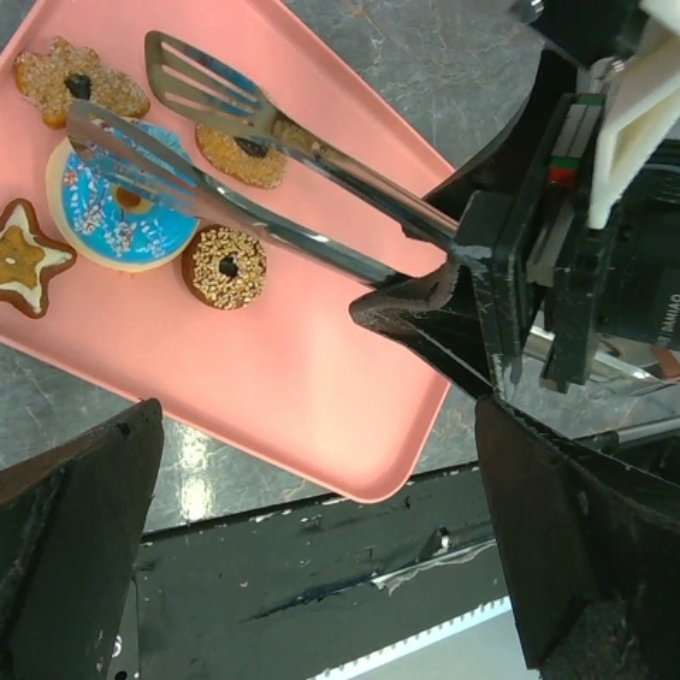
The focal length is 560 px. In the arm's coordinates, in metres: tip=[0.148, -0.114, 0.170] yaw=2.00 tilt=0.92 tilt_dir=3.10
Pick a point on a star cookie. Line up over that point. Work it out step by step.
Star cookie: at (9, 258)
Going straight down, the gripper lands at: (161, 358)
Gap right in the picture ~ -0.068 m
Gap up in the picture ~ 0.049 m
Picture right, in the arm's axes = (cos(yaw), sin(yaw)) = (cos(2.00), sin(2.00)) = (-0.416, 0.909)
Picture up, in the arm's axes = (-sin(yaw), cos(yaw)) = (-0.909, -0.416)
Move = gap right * picture right + gap up * picture up = -0.068 * (-0.416, 0.909) + 0.049 * (-0.909, -0.416) = (-0.016, -0.082) m
Target = tip + move = (0.148, -0.114) + (-0.016, -0.082) = (0.132, -0.196) m
Length of the move = sqrt((-0.016)**2 + (-0.082)**2) = 0.084 m
Lined up before the move (within 0.02 m)? 0.084 >= 0.02, so no
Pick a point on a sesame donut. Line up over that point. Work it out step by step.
Sesame donut: at (225, 267)
Going straight down, the gripper lands at: (161, 358)
Gap right in the picture ~ 0.031 m
Gap up in the picture ~ 0.048 m
Picture right, in the arm's axes = (cos(yaw), sin(yaw)) = (cos(2.00), sin(2.00)) = (-0.416, 0.909)
Picture up, in the arm's axes = (-sin(yaw), cos(yaw)) = (-0.909, -0.416)
Move = gap right * picture right + gap up * picture up = 0.031 * (-0.416, 0.909) + 0.048 * (-0.909, -0.416) = (-0.057, 0.008) m
Target = tip + move = (0.148, -0.114) + (-0.057, 0.008) = (0.091, -0.106) m
Length of the move = sqrt((-0.057)**2 + 0.008**2) = 0.058 m
Lined up before the move (within 0.02 m)? 0.058 >= 0.02, so no
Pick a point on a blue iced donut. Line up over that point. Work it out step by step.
Blue iced donut: at (125, 206)
Going straight down, the gripper lands at: (161, 358)
Gap right in the picture ~ -0.022 m
Gap up in the picture ~ 0.073 m
Picture right, in the arm's axes = (cos(yaw), sin(yaw)) = (cos(2.00), sin(2.00)) = (-0.416, 0.909)
Picture up, in the arm's axes = (-sin(yaw), cos(yaw)) = (-0.909, -0.416)
Move = gap right * picture right + gap up * picture up = -0.022 * (-0.416, 0.909) + 0.073 * (-0.909, -0.416) = (-0.057, -0.050) m
Target = tip + move = (0.148, -0.114) + (-0.057, -0.050) = (0.091, -0.164) m
Length of the move = sqrt((-0.057)**2 + (-0.050)**2) = 0.076 m
Lined up before the move (within 0.02 m)? 0.076 >= 0.02, so no
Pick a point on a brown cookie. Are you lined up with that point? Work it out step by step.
Brown cookie: at (75, 81)
Going straight down, the gripper lands at: (161, 358)
Gap right in the picture ~ -0.039 m
Gap up in the picture ~ 0.129 m
Picture right, in the arm's axes = (cos(yaw), sin(yaw)) = (cos(2.00), sin(2.00)) = (-0.416, 0.909)
Picture up, in the arm's axes = (-sin(yaw), cos(yaw)) = (-0.909, -0.416)
Move = gap right * picture right + gap up * picture up = -0.039 * (-0.416, 0.909) + 0.129 * (-0.909, -0.416) = (-0.101, -0.089) m
Target = tip + move = (0.148, -0.114) + (-0.101, -0.089) = (0.047, -0.203) m
Length of the move = sqrt((-0.101)**2 + (-0.089)**2) = 0.135 m
Lined up (within 0.02 m)? 0.135 >= 0.02, so no
